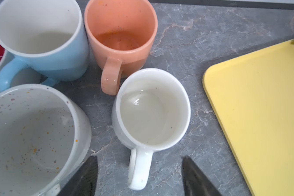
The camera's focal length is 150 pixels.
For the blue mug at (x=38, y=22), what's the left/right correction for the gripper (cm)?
12.4 cm to the left
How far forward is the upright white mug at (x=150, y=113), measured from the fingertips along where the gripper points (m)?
0.129 m
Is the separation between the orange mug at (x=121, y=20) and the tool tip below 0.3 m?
yes
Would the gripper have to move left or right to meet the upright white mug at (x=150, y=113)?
right
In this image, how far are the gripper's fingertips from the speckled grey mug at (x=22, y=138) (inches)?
7.0 in
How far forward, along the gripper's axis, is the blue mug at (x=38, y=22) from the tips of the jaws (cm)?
13.2 cm
